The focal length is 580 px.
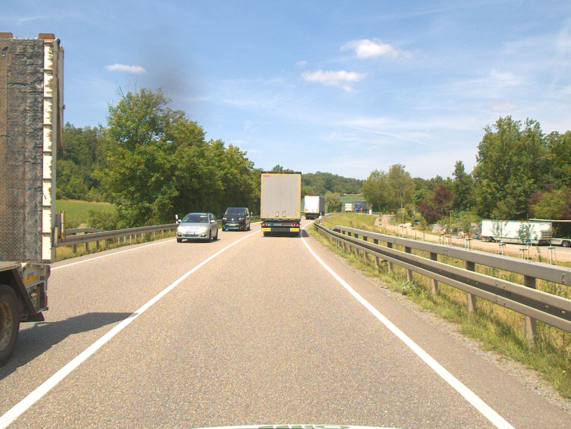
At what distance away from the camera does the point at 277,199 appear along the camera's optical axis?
35566 millimetres

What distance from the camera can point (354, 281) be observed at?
524 inches

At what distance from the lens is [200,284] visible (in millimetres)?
12313

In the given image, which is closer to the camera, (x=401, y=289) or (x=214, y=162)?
(x=401, y=289)

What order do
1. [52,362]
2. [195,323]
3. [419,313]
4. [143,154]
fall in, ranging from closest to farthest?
[52,362]
[195,323]
[419,313]
[143,154]

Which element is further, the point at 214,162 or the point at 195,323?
the point at 214,162

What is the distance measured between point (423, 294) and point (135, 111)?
152 ft

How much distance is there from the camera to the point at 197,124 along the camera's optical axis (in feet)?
201

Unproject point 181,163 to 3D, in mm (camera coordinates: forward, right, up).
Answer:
(52157, -9490, 4395)

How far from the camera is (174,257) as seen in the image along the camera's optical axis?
19697 millimetres

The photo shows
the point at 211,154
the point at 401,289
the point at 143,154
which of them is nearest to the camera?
the point at 401,289

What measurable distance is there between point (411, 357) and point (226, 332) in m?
2.43

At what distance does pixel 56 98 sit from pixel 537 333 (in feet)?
22.9

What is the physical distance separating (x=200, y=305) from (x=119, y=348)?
3.13 metres

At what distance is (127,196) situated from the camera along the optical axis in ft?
183

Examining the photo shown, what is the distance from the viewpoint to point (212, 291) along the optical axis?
11.4 metres

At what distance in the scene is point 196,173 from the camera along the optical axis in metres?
56.0

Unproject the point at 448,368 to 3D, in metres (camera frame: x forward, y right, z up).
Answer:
(6.02, 1.69, -1.51)

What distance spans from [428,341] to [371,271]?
824 centimetres

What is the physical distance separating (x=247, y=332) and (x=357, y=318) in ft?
6.39

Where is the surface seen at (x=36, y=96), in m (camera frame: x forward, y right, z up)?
(7.38, -3.22, 1.45)

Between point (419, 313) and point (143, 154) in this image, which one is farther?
point (143, 154)

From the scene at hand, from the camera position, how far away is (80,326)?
25.3 feet
